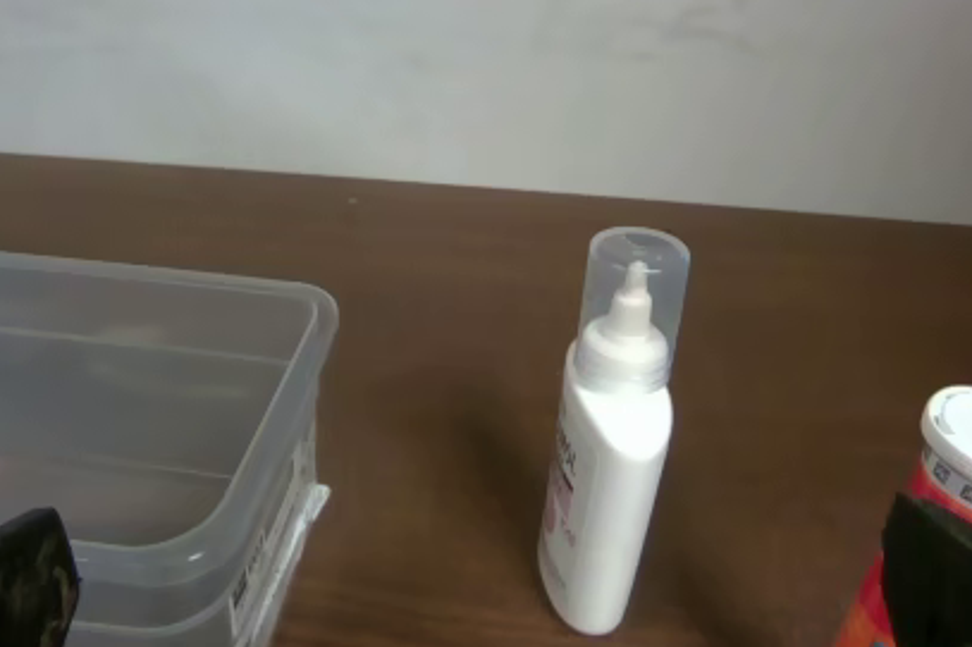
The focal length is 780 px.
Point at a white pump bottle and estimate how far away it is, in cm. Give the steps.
Location: (610, 447)
Edges: (557, 422), (668, 438)
Apparent size = √((668 - 557)² + (438 - 422)²) = 112 px
Physical size ≈ 3.5 cm
Depth = focal length × physical size / apparent size = 780 × 3.5 / 112 = 24.4 cm
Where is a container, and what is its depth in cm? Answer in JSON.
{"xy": [254, 356], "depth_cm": 29.9}
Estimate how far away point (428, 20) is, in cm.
57.3
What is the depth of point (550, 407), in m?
0.389
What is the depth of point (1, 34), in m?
0.609
